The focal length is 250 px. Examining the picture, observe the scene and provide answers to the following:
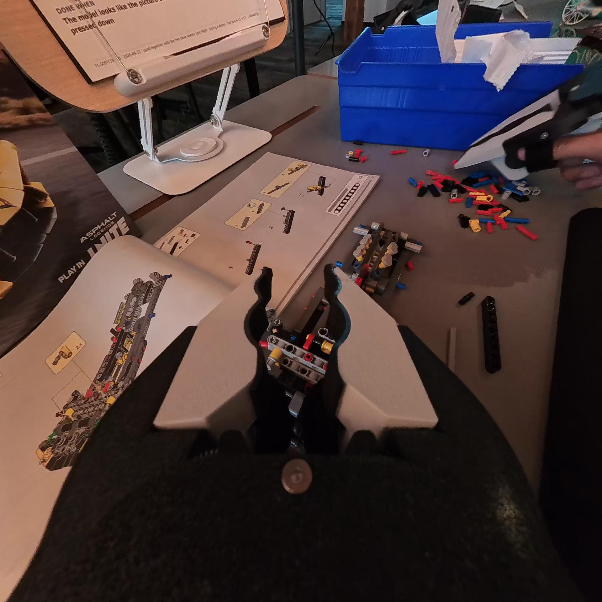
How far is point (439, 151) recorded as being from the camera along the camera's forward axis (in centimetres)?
39.0

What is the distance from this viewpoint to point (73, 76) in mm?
238

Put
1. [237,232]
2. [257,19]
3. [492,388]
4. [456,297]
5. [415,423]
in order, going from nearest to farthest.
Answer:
1. [415,423]
2. [492,388]
3. [456,297]
4. [237,232]
5. [257,19]

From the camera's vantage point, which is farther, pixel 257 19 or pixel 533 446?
pixel 257 19

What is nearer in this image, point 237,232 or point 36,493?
point 36,493

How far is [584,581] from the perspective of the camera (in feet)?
0.40

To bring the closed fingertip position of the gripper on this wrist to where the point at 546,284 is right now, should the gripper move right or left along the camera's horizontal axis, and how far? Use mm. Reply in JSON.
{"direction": "right", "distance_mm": 232}

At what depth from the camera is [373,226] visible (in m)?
0.27

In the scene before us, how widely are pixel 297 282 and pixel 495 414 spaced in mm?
191

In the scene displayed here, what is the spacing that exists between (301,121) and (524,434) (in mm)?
558

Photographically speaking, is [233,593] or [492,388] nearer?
[233,593]

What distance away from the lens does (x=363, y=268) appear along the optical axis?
22.2 centimetres

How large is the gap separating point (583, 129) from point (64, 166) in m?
0.50

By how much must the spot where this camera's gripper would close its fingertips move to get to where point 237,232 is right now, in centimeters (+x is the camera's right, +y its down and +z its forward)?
(-7.7, -6.9, 15.5)

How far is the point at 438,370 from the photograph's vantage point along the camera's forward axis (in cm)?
7.8

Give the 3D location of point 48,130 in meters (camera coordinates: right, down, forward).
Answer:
(-0.218, -0.147, 0.218)

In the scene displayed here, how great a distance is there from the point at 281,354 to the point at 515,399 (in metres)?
0.17

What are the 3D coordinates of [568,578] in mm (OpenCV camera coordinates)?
(44, 46, 42)

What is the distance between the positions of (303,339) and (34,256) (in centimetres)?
26.0

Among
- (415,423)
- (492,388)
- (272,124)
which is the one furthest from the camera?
(272,124)

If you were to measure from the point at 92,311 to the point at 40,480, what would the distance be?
13.3 centimetres

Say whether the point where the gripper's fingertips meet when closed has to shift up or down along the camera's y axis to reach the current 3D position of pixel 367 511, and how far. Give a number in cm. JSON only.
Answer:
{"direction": "down", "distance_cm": 5.2}

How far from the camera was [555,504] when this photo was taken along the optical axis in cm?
14.5

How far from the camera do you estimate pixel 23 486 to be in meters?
0.17

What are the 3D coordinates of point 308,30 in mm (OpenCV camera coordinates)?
(111, -4084, 3814)

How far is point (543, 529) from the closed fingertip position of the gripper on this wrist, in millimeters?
128

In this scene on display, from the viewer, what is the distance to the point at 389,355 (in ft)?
0.27
